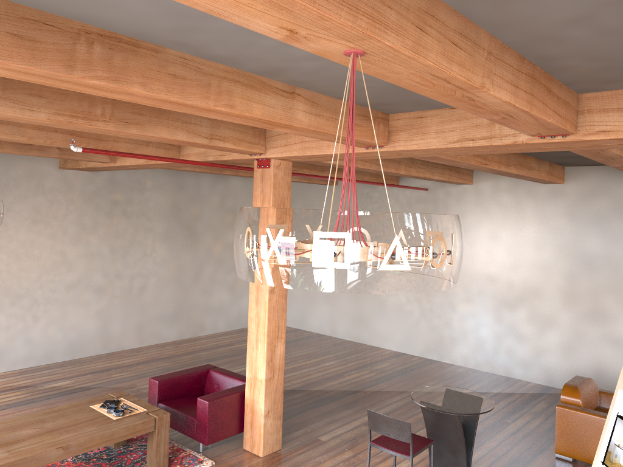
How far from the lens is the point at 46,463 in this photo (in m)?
4.33

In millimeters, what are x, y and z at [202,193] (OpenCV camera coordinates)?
(-2153, -296, 10687)

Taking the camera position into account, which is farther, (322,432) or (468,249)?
(468,249)

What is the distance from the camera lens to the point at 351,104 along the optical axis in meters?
1.93

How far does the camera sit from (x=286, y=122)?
3578 millimetres

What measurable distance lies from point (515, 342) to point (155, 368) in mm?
5746

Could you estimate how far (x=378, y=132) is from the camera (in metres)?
4.40

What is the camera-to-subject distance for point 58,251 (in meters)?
8.57

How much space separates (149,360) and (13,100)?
620 cm

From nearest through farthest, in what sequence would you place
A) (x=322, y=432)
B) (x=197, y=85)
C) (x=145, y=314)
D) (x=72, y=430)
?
1. (x=197, y=85)
2. (x=72, y=430)
3. (x=322, y=432)
4. (x=145, y=314)

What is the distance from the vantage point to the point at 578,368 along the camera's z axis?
8.05 metres

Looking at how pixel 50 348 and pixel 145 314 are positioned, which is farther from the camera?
pixel 145 314

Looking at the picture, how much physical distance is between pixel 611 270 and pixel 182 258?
728 centimetres

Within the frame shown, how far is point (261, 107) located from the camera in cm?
340

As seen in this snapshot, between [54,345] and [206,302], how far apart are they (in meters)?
3.02

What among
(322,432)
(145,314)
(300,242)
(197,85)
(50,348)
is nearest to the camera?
(300,242)

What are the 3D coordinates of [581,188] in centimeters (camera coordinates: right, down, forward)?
(405, -30, 810)

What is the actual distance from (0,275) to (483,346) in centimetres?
765

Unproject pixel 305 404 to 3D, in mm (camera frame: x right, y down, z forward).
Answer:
(-84, 2592, 7121)

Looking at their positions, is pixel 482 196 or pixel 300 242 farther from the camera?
pixel 482 196

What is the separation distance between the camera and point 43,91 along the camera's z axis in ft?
12.5

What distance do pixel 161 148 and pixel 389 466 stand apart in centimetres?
424

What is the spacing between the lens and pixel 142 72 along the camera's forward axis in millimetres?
2765
